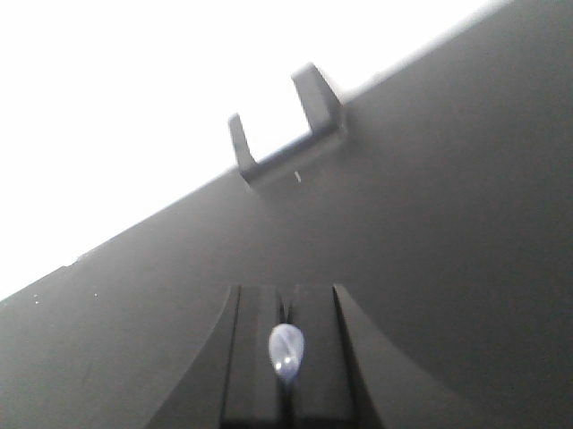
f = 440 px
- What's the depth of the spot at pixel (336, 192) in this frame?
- The camera is 45.3 centimeters from the spot at pixel (336, 192).
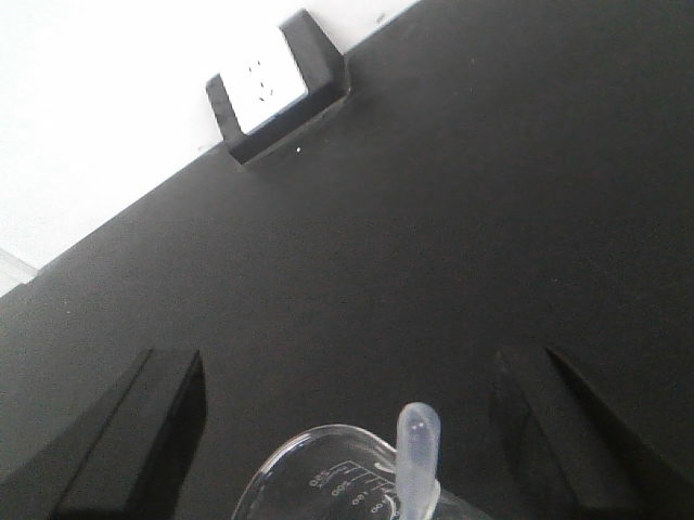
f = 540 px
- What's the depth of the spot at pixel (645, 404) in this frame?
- The camera is 22.0 centimeters from the spot at pixel (645, 404).
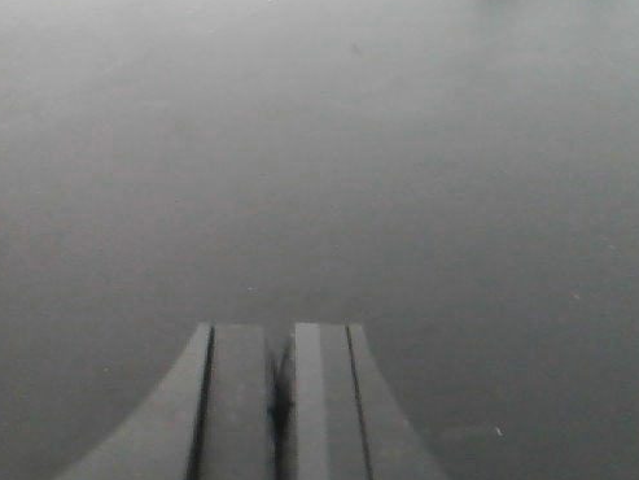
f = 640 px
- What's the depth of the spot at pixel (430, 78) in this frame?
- The camera is 50.2 centimeters from the spot at pixel (430, 78).
